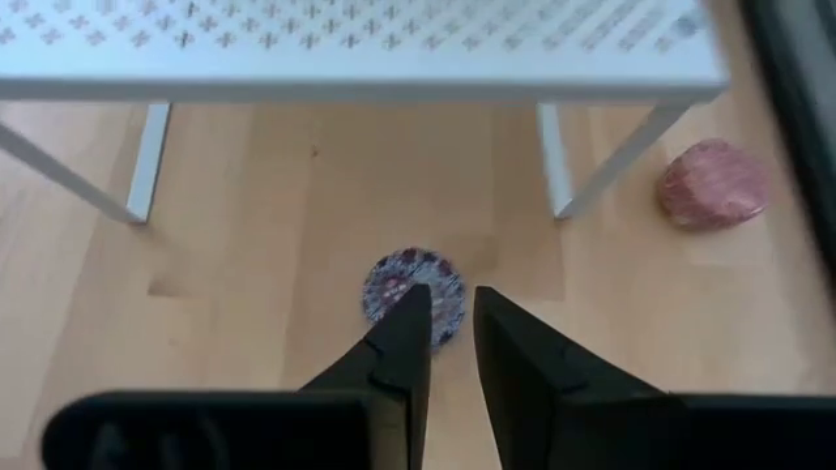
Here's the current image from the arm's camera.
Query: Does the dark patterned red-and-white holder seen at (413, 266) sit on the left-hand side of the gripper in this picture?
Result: yes
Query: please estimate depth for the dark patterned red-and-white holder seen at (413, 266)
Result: Its depth is about 252 millimetres.
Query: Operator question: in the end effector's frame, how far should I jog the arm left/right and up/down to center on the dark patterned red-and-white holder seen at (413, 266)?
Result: You'd move 12 millimetres left and 51 millimetres down.
